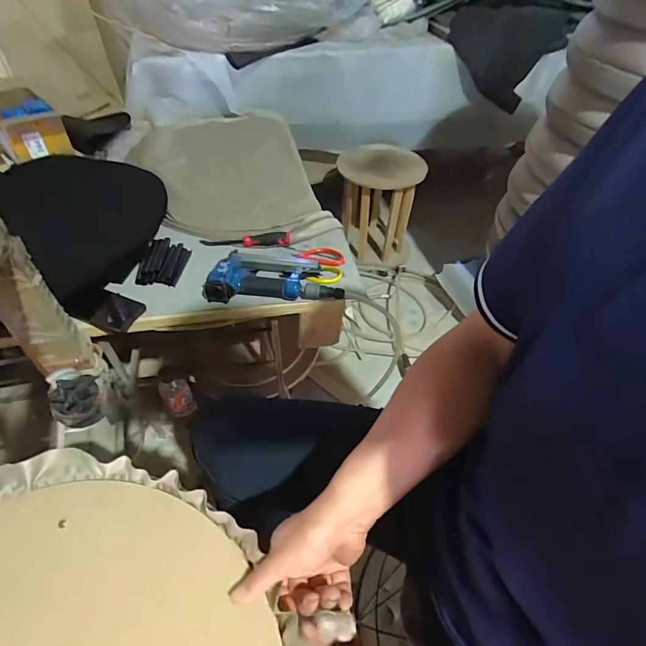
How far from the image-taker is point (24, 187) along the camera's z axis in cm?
113.9

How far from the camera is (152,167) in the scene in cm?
103.8

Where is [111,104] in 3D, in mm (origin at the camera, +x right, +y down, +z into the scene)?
(-977, -1011, 1854)

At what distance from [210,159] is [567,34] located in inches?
46.97

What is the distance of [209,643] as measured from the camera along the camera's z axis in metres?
0.441

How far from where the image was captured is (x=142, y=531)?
48.1 centimetres

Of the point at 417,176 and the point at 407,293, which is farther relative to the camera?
the point at 407,293

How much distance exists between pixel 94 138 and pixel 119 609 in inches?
49.11

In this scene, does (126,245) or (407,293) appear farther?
(407,293)

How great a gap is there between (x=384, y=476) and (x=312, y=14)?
4.415 ft

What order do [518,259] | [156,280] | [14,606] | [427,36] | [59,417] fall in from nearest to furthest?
[518,259] → [14,606] → [59,417] → [156,280] → [427,36]

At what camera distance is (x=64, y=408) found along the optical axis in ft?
2.133

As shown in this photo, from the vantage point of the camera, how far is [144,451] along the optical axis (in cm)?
105.8

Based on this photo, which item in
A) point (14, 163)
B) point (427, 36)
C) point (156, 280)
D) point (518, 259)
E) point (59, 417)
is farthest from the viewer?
point (427, 36)

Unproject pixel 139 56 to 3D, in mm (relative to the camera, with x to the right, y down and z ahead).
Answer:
(-607, -880, 1324)

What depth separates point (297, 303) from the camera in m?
0.772

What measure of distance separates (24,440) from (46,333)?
0.779 meters

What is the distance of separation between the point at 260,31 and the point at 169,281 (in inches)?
34.29

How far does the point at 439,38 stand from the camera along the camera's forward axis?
124.4 cm

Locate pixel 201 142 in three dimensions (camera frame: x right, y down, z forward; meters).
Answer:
(-0.381, -0.564, 1.255)

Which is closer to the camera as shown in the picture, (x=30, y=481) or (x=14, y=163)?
(x=30, y=481)

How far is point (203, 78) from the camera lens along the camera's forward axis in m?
1.307

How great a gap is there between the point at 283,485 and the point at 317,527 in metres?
0.163
